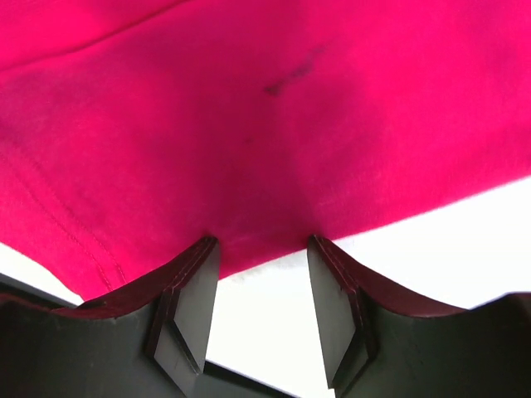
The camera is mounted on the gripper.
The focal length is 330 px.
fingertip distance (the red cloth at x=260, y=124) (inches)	2.2
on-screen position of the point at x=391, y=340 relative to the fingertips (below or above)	below
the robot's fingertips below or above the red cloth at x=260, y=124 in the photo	below
